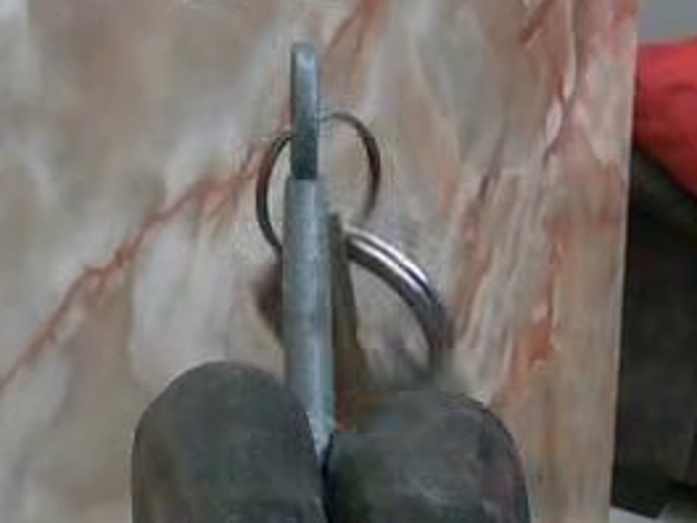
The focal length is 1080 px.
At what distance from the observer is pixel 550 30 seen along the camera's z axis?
60.3cm

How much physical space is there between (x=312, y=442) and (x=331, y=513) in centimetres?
1.0

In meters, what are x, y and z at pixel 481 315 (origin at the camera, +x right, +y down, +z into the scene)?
(0.067, 0.028, 0.566)

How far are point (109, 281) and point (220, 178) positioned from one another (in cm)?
5.9

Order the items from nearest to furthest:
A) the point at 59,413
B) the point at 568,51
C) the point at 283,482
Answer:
1. the point at 283,482
2. the point at 59,413
3. the point at 568,51

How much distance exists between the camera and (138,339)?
1.027 feet

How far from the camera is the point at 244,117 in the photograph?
0.349 metres

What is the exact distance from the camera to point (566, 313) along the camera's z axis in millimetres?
701

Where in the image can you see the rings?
(365, 262)

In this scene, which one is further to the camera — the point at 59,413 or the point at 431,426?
the point at 59,413

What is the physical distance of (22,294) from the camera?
269 millimetres

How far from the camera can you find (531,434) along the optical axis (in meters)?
0.668

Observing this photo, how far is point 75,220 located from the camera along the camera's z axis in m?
0.284

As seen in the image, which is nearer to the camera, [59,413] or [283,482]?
[283,482]

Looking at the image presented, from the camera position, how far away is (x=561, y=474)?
0.742m

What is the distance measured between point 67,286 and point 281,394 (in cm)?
20.3

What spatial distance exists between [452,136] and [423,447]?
16.69 inches

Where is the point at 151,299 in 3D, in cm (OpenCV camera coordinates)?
(-5.9, 1.1, 31.6)
